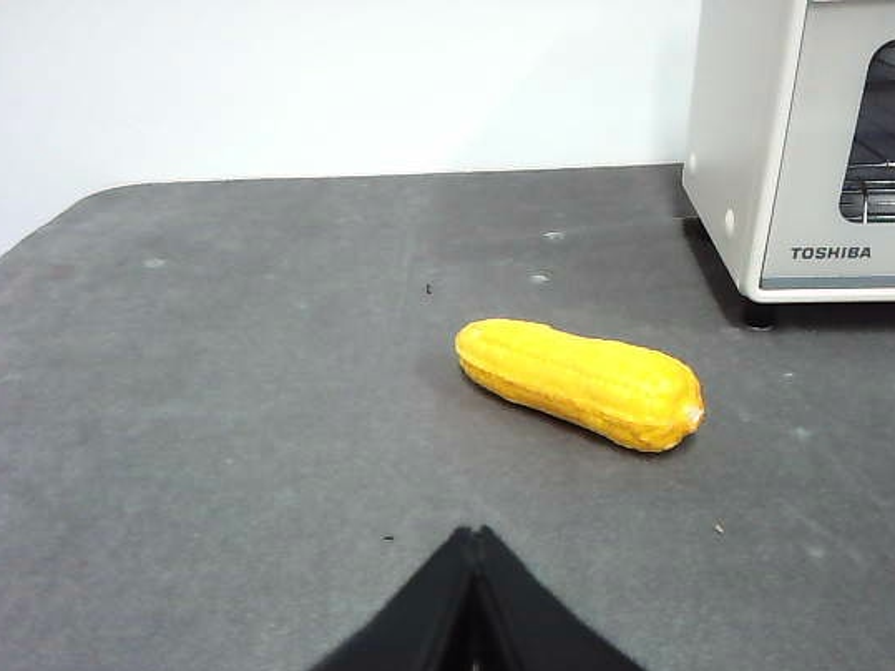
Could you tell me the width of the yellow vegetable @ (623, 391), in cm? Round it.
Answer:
4 cm
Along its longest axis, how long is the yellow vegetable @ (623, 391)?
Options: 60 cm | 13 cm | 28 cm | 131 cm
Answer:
13 cm
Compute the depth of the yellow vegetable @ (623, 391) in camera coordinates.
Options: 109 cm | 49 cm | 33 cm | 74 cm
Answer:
33 cm
